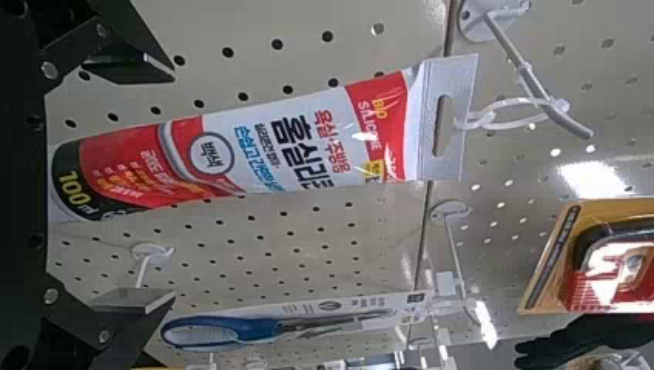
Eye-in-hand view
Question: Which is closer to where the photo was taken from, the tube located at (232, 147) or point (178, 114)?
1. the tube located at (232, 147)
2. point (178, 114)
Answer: 1

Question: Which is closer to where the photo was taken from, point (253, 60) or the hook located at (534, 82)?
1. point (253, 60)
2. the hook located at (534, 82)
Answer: 2

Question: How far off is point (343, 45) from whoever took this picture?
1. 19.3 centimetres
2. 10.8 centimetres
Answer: 1

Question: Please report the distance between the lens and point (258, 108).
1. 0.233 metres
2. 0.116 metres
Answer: 2

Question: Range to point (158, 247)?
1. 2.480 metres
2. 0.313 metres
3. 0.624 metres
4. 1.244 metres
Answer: 2

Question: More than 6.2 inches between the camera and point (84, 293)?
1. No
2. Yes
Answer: 2

